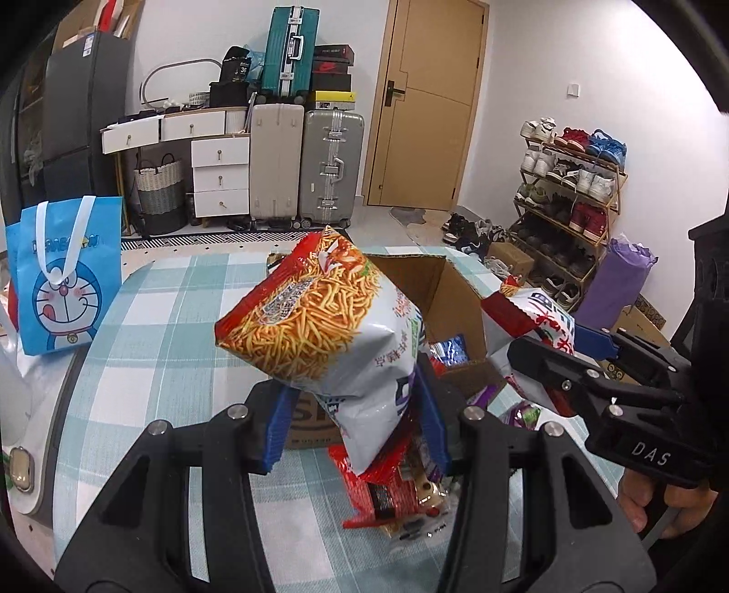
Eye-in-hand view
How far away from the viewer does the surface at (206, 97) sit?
In this image, the depth of the surface at (206, 97) is roughly 1.80 meters.
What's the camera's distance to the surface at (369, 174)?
The distance from the camera to the surface at (369, 174) comes out to 3.09 meters.
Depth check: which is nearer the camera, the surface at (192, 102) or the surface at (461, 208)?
When the surface at (192, 102) and the surface at (461, 208) are compared by distance to the camera, the closer is the surface at (192, 102).
